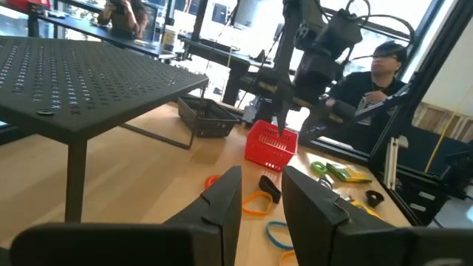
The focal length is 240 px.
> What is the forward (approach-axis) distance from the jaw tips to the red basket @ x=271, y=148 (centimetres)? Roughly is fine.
37 cm.
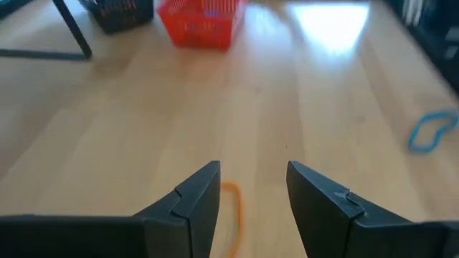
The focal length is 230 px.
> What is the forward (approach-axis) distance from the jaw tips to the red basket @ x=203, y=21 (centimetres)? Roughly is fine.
25 cm.
